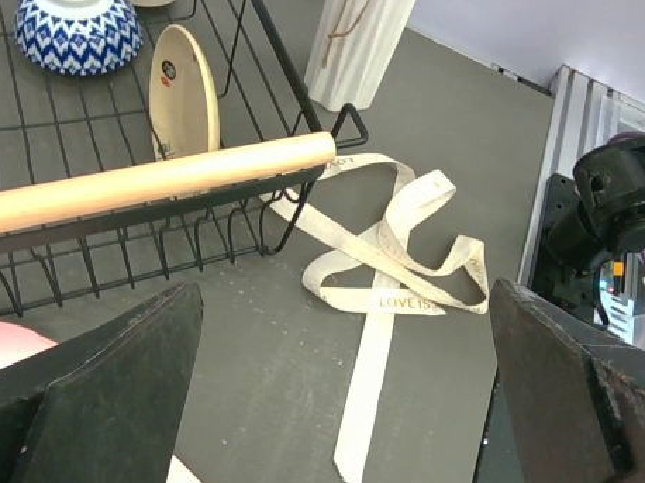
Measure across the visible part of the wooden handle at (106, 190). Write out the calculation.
Actual span ~ 1.7 cm
Endpoints: (103, 174), (110, 208)
Span in the image = sqrt((110 - 103)**2 + (208 - 174)**2) = 35 px
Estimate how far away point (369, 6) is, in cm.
48.9
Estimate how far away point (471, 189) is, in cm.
59.8
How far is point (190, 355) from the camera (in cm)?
14.1
